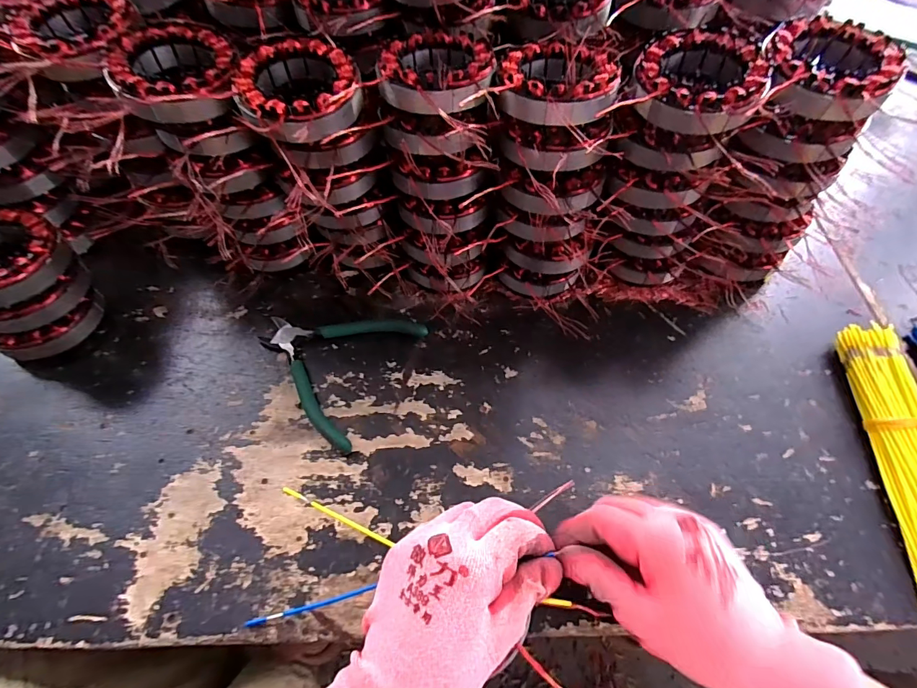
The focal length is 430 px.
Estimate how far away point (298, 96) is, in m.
0.30
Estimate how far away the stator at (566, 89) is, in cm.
31.1
